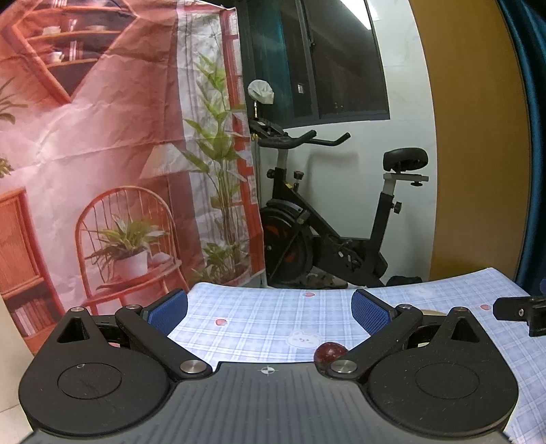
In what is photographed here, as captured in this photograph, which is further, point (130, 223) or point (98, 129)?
point (130, 223)

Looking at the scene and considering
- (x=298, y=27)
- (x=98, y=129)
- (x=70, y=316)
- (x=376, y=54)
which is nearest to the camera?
(x=70, y=316)

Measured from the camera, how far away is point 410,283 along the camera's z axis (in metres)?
1.234

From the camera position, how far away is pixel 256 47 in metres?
1.624

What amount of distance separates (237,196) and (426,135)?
1022 millimetres

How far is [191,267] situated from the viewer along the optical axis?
1.056 metres

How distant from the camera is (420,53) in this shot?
89.9cm

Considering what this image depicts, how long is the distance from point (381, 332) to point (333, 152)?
1447 mm

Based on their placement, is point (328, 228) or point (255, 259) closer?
point (328, 228)

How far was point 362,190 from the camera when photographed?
1357 mm

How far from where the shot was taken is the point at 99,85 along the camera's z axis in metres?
0.627

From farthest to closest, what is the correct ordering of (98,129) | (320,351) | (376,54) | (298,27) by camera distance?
1. (298,27)
2. (376,54)
3. (98,129)
4. (320,351)

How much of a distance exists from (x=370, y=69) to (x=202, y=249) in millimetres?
1346

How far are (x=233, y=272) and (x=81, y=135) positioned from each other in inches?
36.15

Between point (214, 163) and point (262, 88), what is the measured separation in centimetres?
85.6

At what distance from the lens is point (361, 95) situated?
127.7 centimetres

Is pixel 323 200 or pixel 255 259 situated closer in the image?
pixel 255 259

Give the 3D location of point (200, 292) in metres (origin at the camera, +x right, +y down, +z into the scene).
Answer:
(-0.183, 0.171, 0.672)

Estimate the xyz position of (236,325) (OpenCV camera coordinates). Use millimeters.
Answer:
(-67, 204, 521)

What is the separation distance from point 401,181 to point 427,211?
0.218m

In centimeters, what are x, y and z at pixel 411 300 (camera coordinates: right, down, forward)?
(33.3, 16.2, 50.8)

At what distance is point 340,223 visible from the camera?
1498mm

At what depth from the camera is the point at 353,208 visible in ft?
4.662
